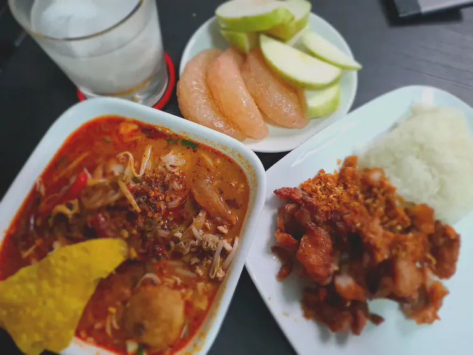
Estimate depth: the chili pepper near x=67, y=194. Use cm.
29.4cm.
Where along the depth axis is the white plate near x=282, y=134, counting from the camera? Use cm.
39.3cm.
Is the red coaster near x=168, y=88 nearer than 69cm to the camera or not? (yes/no)
Yes.
For the log: distance between the red coaster near x=168, y=88 and the green apple slice near x=297, y=65? Use cm.
12.3cm.
Guess how far the green apple slice near x=297, y=65 is from the lens. Use cm.
38.9cm.
Let me know whether the pomelo segment near x=202, y=96 is farther from the camera than 80cm. (yes/no)
No.
